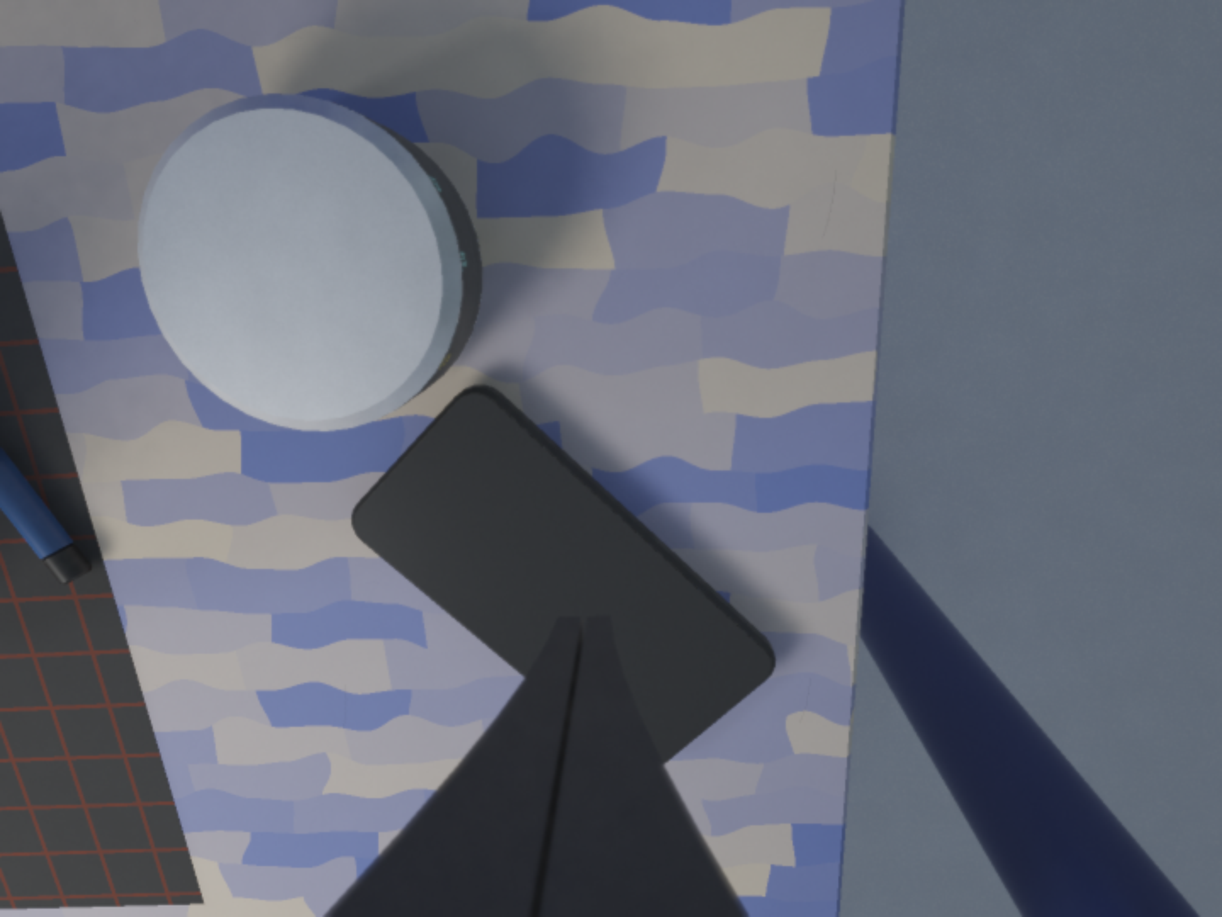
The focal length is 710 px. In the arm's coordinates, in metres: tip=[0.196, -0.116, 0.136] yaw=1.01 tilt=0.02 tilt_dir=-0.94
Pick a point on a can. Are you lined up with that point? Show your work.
Can: pixel (308, 262)
Spot straight below the gripper: (604, 496)
Gap right in the picture ~ -0.072 m
Gap up in the picture ~ 0.074 m
Picture right, in the arm's axes = (cos(yaw), sin(yaw)) = (cos(1.01), sin(1.01)) = (0.532, 0.847)
Picture up, in the arm's axes = (-sin(yaw), cos(yaw)) = (-0.847, 0.532)
Move = gap right * picture right + gap up * picture up = -0.072 * (0.532, 0.847) + 0.074 * (-0.847, 0.532) = (-0.101, -0.022) m
Target = tip + move = (0.196, -0.116) + (-0.101, -0.022) = (0.095, -0.138) m
Length of the move = sqrt((-0.101)**2 + (-0.022)**2) = 0.103 m
Lined up (within 0.02 m)? 0.103 >= 0.02, so no
